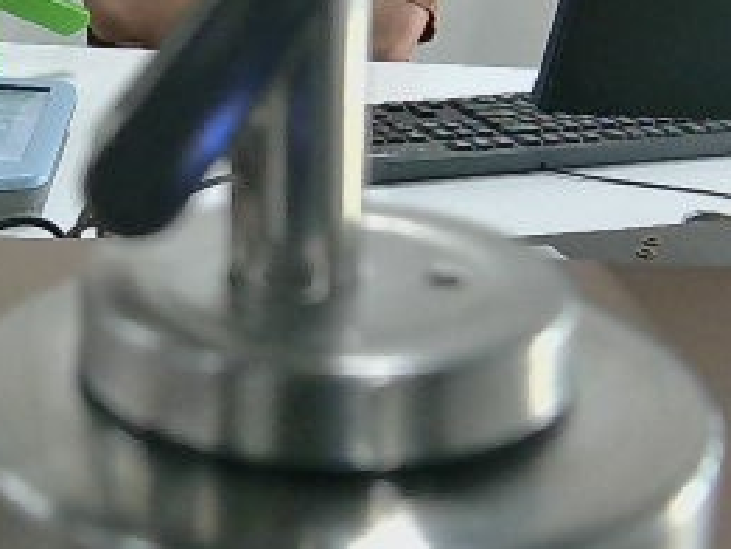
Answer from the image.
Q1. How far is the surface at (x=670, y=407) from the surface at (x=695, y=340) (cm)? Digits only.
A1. 36.6

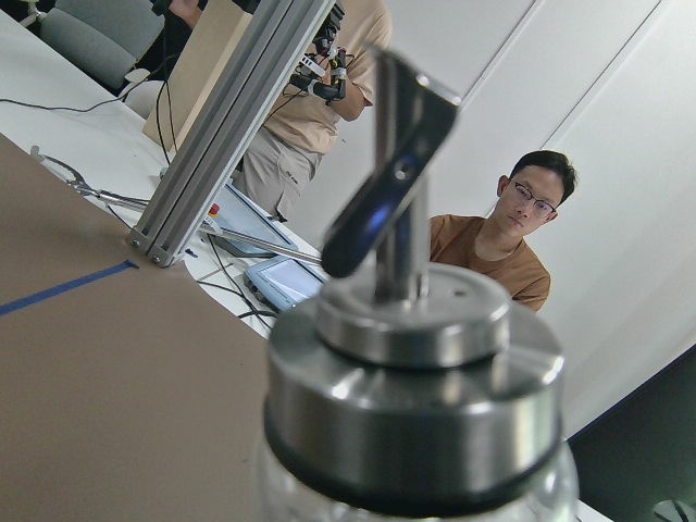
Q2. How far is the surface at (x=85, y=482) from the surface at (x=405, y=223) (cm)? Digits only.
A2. 33.9

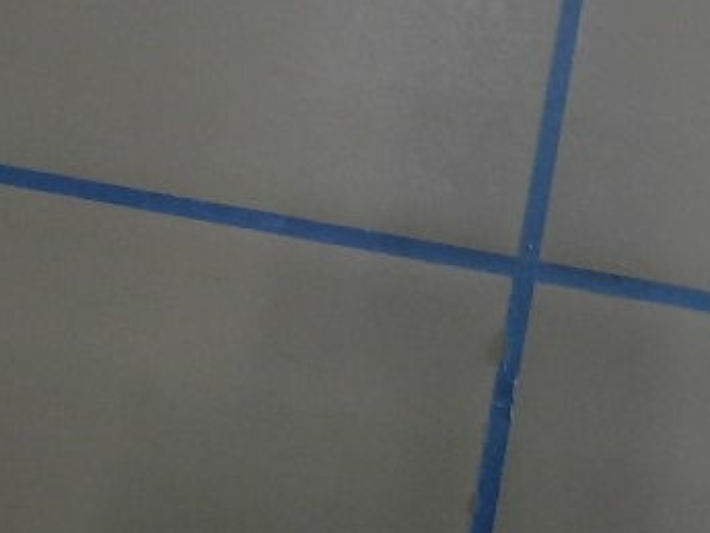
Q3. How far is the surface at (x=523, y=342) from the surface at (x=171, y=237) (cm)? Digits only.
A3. 17.3

